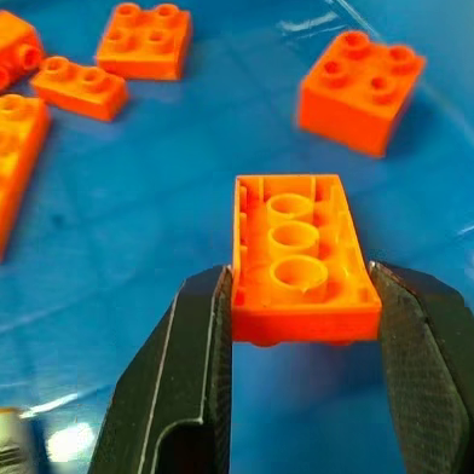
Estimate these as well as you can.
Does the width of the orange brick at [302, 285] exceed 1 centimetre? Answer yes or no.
yes

